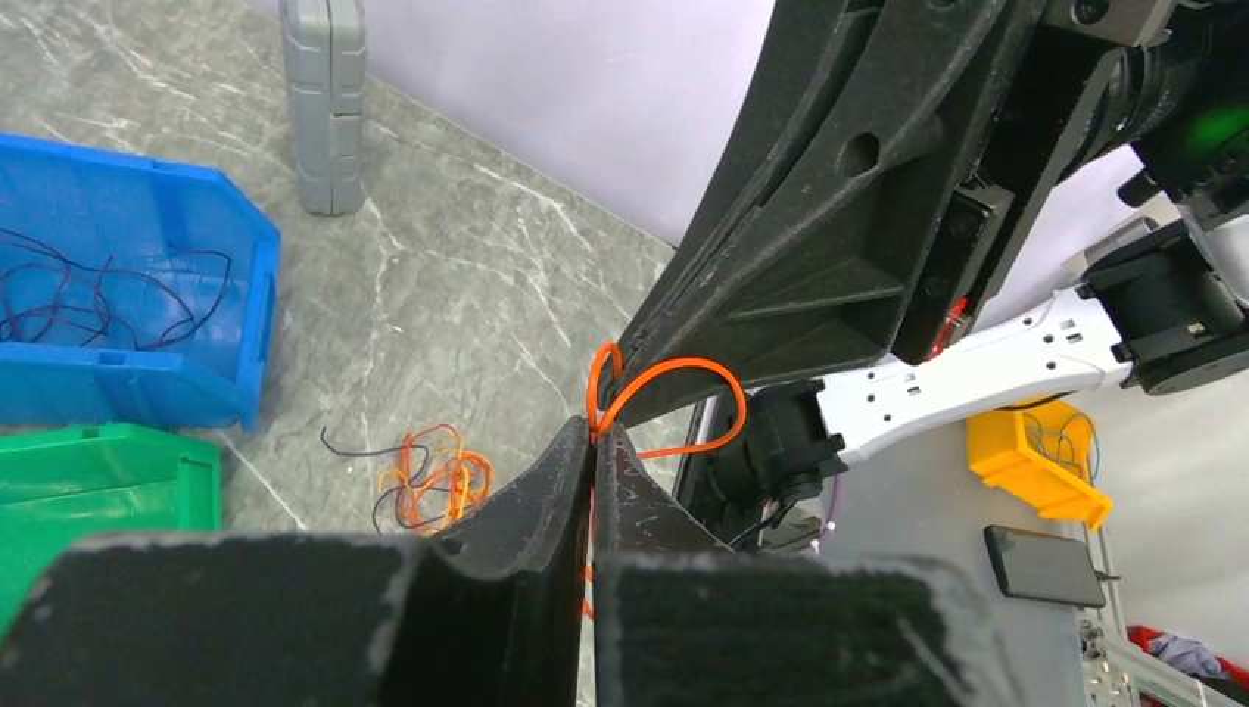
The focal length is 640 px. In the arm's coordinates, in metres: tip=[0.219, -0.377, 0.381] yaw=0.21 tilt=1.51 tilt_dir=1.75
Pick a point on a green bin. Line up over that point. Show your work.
Green bin: at (115, 477)
Going straight down, the gripper lands at: (400, 667)
Gap right in the image ≈ -0.194 m
Gap up in the image ≈ 0.089 m
Image right, in the arm's axes = (cos(yaw), sin(yaw)) = (cos(0.21), sin(0.21)) = (0.978, 0.208)
Image up, in the arm's axes = (-sin(yaw), cos(yaw)) = (-0.208, 0.978)
Move = gap right × image right + gap up × image up = -0.194 × (0.978, 0.208) + 0.089 × (-0.208, 0.978) = (-0.208, 0.047) m
New position = tip + move = (0.219, -0.377) + (-0.208, 0.047) = (0.011, -0.330) m
Distance to move = √((-0.208)² + 0.047²) = 0.213 m
Lined up before moving (within 0.02 m)? 0.213 ≥ 0.02, so no
